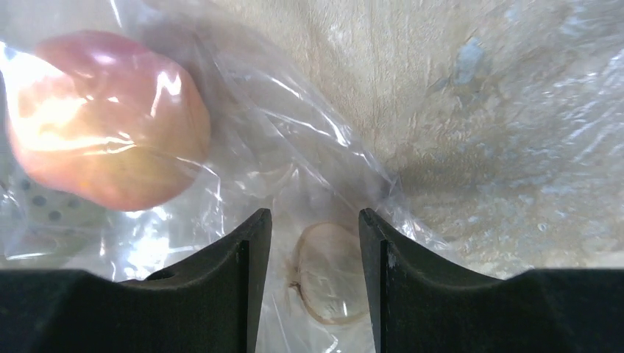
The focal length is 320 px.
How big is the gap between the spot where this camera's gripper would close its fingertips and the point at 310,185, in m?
0.020

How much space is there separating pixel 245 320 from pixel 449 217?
102 mm

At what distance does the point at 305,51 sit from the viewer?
5.15 inches

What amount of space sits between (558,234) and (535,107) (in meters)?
0.058

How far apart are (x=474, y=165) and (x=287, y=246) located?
0.361 feet

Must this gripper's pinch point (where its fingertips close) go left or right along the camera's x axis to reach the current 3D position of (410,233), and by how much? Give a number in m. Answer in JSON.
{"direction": "right", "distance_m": 0.048}

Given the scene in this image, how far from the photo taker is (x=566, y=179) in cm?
11.8

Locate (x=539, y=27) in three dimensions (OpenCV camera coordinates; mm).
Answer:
(68, -47, 97)

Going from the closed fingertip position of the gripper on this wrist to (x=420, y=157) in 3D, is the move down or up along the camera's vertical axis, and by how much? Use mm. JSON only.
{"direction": "up", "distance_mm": 26}

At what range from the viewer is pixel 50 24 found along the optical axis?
0.582 ft

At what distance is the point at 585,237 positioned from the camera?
12.7 centimetres

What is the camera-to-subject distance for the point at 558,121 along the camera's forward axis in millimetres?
108

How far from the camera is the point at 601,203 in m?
0.117

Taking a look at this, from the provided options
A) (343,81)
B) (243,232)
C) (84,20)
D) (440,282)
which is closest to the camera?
(440,282)

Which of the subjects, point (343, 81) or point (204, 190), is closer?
point (343, 81)

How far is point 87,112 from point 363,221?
0.120 m

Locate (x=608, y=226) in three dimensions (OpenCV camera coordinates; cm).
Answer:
(11.2, 1.8, 12.1)

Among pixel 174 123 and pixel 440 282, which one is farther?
pixel 174 123

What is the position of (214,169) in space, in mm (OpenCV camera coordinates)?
(-57, -6, 175)

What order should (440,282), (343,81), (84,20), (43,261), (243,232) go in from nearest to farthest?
(440,282) < (243,232) < (343,81) < (84,20) < (43,261)

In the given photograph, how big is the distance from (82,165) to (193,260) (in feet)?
0.269

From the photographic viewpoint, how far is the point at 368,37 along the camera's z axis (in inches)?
4.66

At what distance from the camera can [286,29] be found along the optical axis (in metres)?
0.129

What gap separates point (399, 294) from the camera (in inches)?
3.02

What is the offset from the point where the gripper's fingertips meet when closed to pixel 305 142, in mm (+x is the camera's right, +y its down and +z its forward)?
(-5, -34, 5)

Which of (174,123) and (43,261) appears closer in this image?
(174,123)

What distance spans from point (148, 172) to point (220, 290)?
0.093 meters
